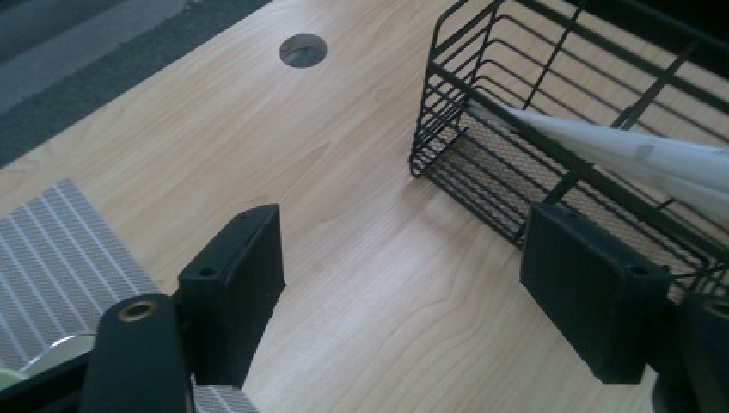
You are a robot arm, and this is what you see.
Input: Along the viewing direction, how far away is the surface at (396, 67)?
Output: 14.6 inches
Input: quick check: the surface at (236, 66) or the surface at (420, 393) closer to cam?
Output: the surface at (420, 393)
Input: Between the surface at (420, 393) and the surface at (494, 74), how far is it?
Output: 11.6 inches
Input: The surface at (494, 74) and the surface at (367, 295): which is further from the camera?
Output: the surface at (494, 74)
